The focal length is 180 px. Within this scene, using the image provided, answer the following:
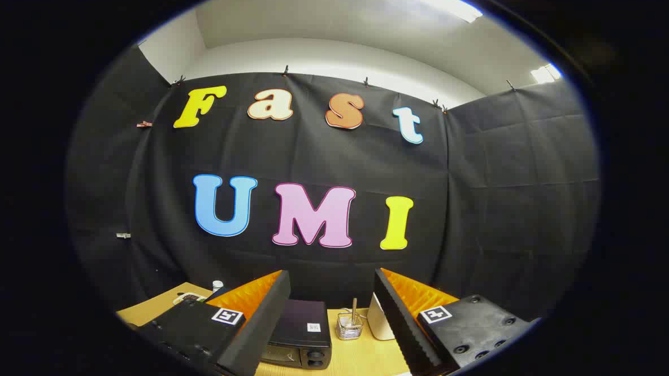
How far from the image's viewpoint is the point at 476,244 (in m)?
0.750

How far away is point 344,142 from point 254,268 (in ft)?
2.631

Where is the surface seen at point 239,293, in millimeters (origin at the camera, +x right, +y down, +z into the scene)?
(-62, 78, 89)

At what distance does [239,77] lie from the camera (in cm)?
80.0

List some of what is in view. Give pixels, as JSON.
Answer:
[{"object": "small white-capped bottle", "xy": [218, 285]}, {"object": "wooden table", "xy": [358, 359]}, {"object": "toaster oven", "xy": [299, 336]}, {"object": "small wire mesh holder", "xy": [350, 326]}]

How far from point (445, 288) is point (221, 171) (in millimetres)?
1426

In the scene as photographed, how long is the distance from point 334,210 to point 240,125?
656mm

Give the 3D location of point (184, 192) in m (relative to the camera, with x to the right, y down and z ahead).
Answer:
(-0.730, 0.015, 0.684)

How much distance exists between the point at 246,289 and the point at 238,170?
0.779 metres

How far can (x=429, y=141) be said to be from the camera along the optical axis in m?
0.978

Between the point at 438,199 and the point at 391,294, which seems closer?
the point at 391,294

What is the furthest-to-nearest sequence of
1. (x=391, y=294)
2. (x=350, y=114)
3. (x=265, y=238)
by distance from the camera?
(x=350, y=114)
(x=265, y=238)
(x=391, y=294)

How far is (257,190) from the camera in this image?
0.763 m

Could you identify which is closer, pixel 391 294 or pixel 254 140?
pixel 391 294

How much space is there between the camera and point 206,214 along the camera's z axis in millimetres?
700

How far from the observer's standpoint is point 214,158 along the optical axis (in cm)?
73.7

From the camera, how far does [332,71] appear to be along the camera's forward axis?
3.189 ft

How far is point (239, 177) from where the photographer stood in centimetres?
75.3
